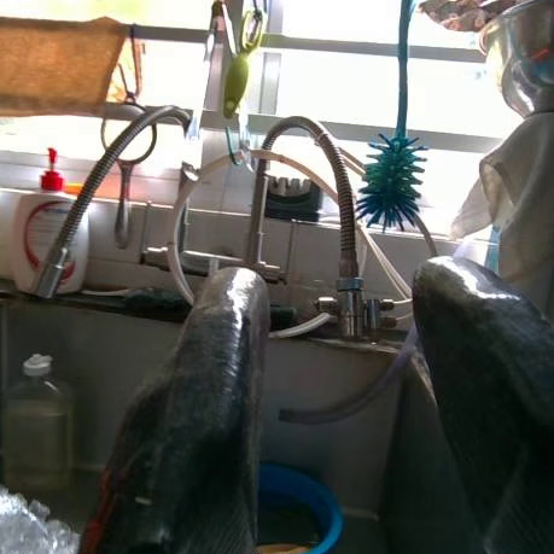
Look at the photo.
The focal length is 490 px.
The vertical direction in the picture that takes the blue bowl at (322,503) to the faucet is up.
In the image, the blue bowl at (322,503) is, relative to the steel bowl at (540,47), on the left.
Moving the blue bowl at (322,503) over to the bottle requires a horizontal shift in the frame to the left.
The photo shows the steel bowl at (540,47), relative to the faucet, on the right.
In image terms, the vertical direction the steel bowl at (540,47) must move to reach the blue bowl at (322,503) is down.
Along the image's vertical axis, the bottle is displaced from the faucet in this direction: down.
